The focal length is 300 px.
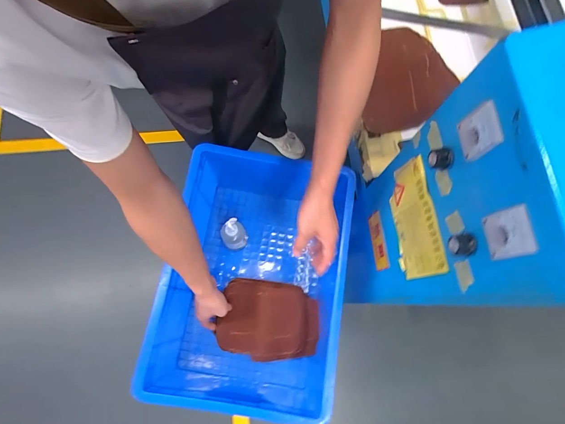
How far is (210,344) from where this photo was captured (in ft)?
2.375

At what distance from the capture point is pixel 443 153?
0.357m

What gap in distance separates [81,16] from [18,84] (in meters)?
0.072

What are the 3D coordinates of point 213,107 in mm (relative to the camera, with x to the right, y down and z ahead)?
(-140, -208, 625)

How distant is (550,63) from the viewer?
0.268 m

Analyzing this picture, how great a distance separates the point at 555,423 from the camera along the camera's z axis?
1.169m

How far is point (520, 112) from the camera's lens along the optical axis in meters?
0.267

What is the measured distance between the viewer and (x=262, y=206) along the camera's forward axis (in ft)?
2.715

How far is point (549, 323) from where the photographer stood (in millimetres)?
1327

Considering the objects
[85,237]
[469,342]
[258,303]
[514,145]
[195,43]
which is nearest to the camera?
[514,145]

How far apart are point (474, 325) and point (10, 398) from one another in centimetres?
204.1

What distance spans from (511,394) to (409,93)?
1.447 metres

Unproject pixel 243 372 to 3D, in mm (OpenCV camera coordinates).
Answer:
(-95, 385, 700)

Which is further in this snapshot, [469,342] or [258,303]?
[469,342]

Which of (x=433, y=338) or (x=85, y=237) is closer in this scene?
(x=85, y=237)

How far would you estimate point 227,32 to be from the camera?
14.88 inches

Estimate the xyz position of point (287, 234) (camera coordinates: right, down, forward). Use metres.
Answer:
(0.013, 0.062, 0.801)

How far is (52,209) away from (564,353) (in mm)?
2601

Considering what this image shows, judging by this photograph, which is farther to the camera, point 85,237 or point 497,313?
point 497,313

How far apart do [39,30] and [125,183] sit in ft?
0.610

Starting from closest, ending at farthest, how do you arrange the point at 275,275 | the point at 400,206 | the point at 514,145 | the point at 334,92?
the point at 514,145
the point at 334,92
the point at 400,206
the point at 275,275

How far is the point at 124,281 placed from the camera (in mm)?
1263

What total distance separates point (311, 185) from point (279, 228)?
0.336 m
